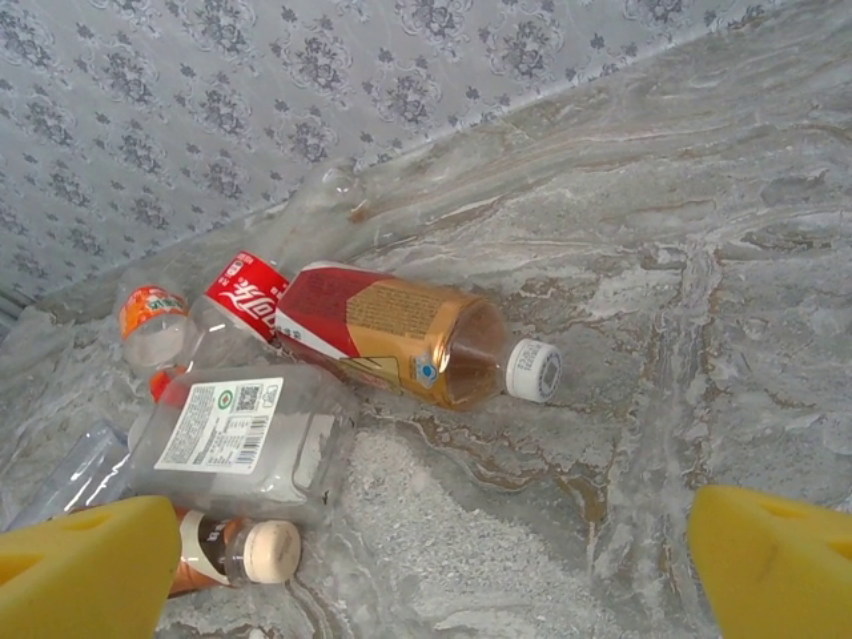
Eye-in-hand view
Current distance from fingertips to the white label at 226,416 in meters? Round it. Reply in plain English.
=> 0.26 m in a straight line.
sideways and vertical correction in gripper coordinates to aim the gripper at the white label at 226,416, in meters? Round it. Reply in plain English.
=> Move 0.13 m left and 0.12 m down.
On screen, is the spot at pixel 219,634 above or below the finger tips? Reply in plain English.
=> The spot at pixel 219,634 appears below the finger tips in the image.
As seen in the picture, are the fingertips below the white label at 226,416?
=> Yes.
